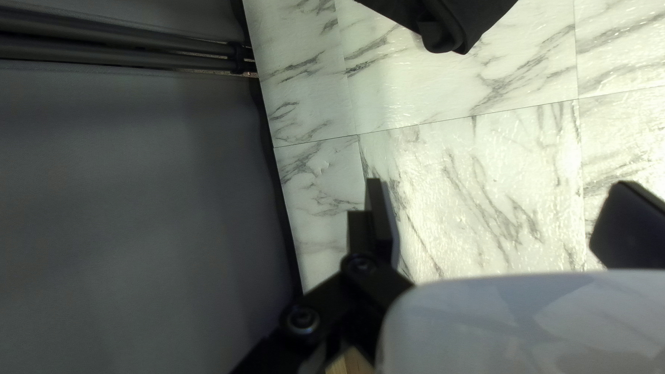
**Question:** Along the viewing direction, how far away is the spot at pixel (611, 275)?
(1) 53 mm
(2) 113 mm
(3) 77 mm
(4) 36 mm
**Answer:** 3

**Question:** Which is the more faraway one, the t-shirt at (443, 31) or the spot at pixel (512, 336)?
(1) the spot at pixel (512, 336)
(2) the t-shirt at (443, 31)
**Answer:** 2

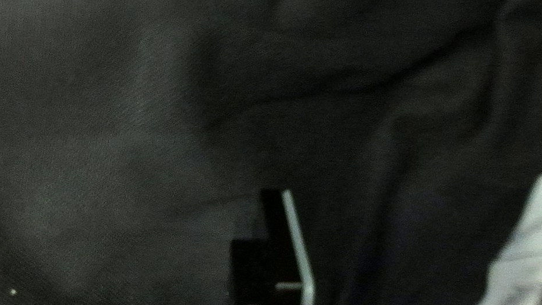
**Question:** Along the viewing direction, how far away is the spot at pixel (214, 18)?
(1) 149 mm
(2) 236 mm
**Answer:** 1

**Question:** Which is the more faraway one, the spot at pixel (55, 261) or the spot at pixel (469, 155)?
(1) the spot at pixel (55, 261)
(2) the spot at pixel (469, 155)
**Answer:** 2

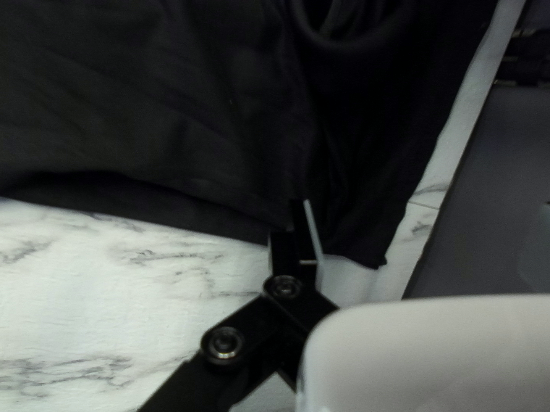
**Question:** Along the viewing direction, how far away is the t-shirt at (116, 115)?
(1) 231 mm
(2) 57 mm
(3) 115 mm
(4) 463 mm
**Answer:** 1

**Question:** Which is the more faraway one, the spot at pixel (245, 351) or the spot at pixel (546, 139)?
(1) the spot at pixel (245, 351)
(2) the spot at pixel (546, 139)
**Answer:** 2

